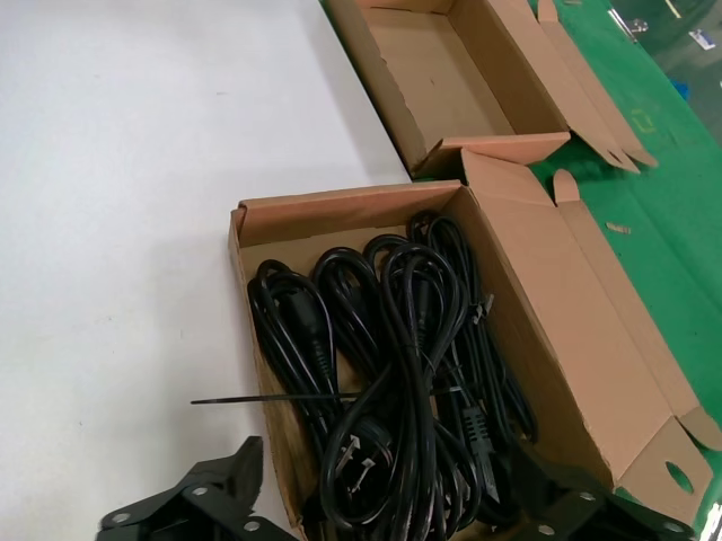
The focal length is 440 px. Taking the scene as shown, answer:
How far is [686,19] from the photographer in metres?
2.825

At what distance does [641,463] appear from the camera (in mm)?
323

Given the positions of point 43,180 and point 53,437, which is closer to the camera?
point 53,437

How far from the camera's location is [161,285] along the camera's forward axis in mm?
281

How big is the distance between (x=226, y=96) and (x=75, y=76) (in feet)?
0.355

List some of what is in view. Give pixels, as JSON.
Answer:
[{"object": "thin black tie", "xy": [265, 397]}]

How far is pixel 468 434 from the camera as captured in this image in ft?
0.941

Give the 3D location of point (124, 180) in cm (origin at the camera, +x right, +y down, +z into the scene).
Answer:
(-16.4, -6.4, 30.2)

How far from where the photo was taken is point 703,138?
2.201 ft

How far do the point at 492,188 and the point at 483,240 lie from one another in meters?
0.068

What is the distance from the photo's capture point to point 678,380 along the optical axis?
1.405 feet

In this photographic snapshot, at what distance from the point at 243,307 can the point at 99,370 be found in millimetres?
90

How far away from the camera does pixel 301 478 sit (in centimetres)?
26.2

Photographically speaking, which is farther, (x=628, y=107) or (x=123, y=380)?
(x=628, y=107)

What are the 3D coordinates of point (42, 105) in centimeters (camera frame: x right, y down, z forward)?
(-22.3, -11.7, 30.3)

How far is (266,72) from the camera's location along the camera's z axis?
0.398 meters

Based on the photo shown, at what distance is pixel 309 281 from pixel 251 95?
0.626 feet

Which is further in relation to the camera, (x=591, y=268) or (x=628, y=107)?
(x=628, y=107)
